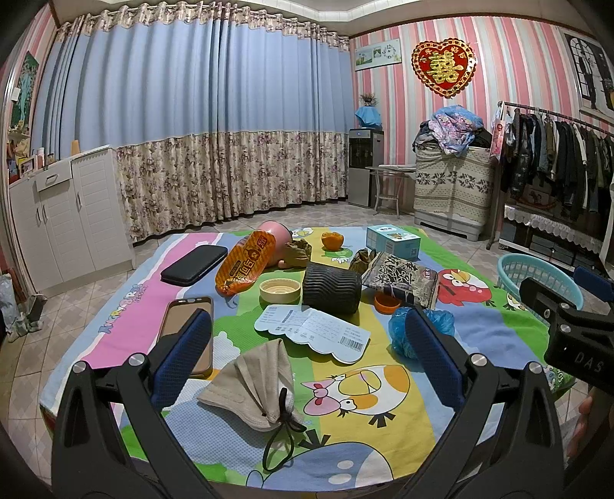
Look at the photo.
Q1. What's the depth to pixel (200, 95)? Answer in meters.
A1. Roughly 1.8 metres.

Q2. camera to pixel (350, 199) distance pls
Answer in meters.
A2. Roughly 3.1 metres.

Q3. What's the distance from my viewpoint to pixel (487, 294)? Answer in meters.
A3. Roughly 0.3 metres.

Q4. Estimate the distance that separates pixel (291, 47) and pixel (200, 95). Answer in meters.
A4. Roughly 1.3 metres.

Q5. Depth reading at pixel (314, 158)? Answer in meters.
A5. Roughly 2.8 metres.

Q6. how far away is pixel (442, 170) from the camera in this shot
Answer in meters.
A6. Roughly 1.9 metres.

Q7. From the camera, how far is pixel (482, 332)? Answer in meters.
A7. Roughly 0.2 metres.

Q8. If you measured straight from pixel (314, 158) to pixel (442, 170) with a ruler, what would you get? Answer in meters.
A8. Roughly 1.6 metres.

